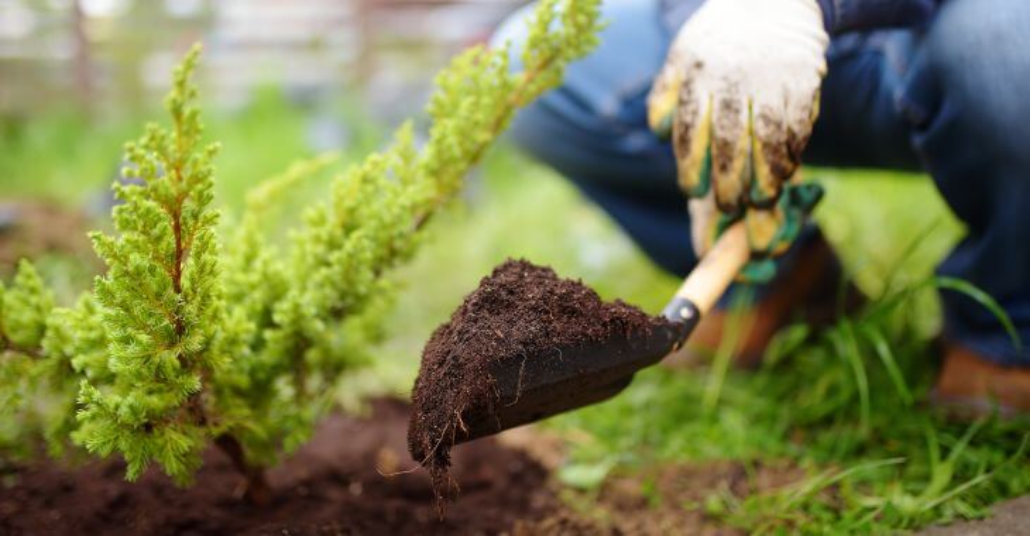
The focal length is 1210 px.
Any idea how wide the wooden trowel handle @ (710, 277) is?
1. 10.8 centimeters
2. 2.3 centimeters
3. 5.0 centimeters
2.

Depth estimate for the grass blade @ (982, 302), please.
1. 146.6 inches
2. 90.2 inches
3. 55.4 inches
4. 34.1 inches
4.

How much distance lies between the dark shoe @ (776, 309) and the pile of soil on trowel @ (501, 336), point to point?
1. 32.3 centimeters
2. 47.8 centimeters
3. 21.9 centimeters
2.

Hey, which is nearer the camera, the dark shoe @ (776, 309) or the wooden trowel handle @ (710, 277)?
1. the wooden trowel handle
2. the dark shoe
1.

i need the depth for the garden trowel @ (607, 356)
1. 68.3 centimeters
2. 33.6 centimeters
1.

